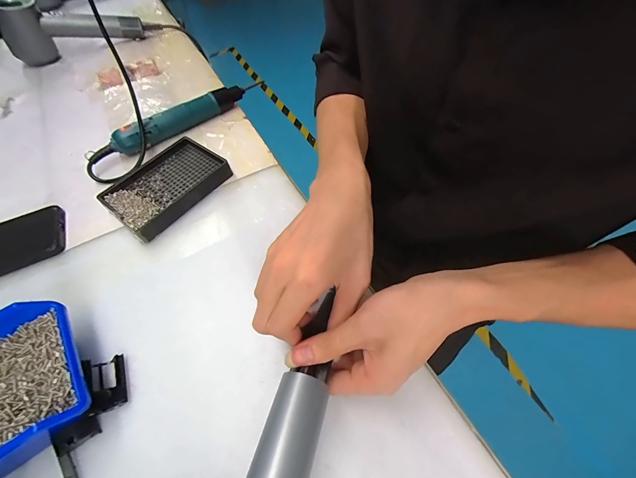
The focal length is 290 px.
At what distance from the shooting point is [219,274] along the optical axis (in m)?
0.317

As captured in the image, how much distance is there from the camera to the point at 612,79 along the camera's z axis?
15.6cm

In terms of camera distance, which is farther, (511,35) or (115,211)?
(115,211)

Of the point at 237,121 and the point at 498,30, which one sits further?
the point at 237,121

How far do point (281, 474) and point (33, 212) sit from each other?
0.419 m

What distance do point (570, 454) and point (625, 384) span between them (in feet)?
1.699

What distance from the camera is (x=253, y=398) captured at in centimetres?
24.8

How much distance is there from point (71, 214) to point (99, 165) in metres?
0.084

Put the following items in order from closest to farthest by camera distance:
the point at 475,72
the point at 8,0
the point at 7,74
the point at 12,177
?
the point at 475,72
the point at 12,177
the point at 8,0
the point at 7,74

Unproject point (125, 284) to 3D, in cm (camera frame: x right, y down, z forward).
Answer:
(-20.9, 5.0, 31.5)

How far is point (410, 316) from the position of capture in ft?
0.647

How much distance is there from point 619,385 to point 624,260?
2043mm

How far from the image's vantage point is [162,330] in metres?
0.286

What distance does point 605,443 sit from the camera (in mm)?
1350

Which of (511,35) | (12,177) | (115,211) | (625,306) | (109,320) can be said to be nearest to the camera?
(511,35)

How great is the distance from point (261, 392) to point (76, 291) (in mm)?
228

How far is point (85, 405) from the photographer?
21.5 centimetres

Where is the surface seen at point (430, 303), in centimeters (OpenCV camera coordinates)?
(7.8, 4.4, 20.0)

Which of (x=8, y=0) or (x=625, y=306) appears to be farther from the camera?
(x=8, y=0)

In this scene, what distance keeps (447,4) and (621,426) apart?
6.923 ft

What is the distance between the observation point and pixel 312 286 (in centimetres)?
19.2

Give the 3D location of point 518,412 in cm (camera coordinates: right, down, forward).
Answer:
(105.8, 91.3, 153.1)

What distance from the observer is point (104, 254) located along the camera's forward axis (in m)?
0.334
